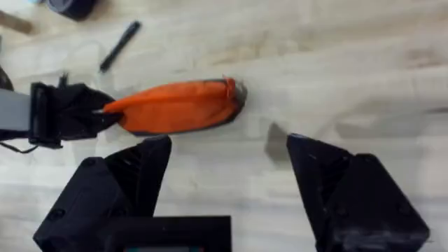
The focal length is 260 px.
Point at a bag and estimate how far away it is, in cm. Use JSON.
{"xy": [189, 106], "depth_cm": 37.8}
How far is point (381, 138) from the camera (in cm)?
34.9
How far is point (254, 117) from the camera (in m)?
0.42
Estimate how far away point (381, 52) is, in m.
0.35
